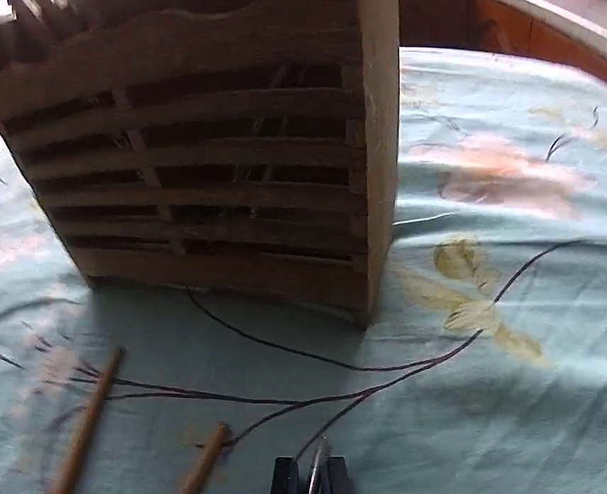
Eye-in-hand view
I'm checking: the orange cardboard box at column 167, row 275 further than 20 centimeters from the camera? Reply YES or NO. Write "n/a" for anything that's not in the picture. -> n/a
Estimate how far from the lens the holder at column 218, row 155 is. Write "n/a" for anything that's not in the picture. -> 12.2 centimeters or so.
